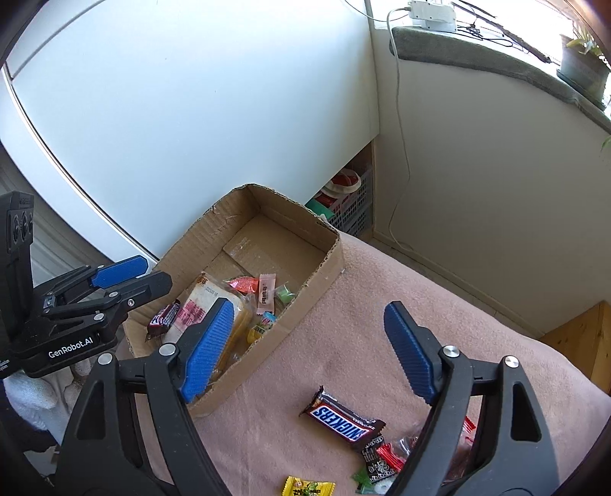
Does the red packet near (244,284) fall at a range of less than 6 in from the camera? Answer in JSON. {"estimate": false}
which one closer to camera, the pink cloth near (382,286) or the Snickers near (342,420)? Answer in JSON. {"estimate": "Snickers"}
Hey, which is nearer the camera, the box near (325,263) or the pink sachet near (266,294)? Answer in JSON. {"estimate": "box"}
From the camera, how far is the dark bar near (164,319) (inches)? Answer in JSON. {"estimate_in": 9.2}
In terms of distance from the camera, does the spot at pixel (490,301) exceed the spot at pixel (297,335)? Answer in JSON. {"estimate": true}
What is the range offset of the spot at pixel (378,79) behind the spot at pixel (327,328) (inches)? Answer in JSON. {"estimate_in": 9.1}
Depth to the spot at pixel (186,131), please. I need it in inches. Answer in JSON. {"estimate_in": 9.9}
